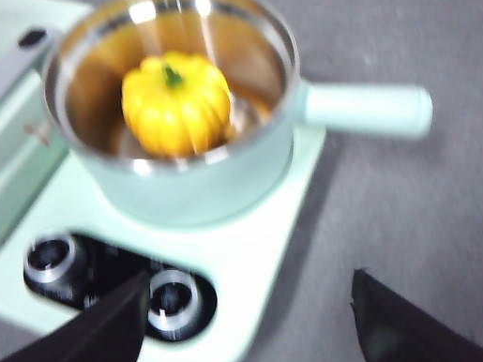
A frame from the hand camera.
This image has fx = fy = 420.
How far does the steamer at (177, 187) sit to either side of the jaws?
Left: 41 millimetres

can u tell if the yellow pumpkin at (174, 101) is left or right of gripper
Left

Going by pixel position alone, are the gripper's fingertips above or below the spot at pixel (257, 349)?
Above

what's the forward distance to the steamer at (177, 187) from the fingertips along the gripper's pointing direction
119 millimetres

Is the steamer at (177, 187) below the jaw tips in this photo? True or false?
False

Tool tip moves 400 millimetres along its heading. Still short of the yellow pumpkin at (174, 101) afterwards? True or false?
False

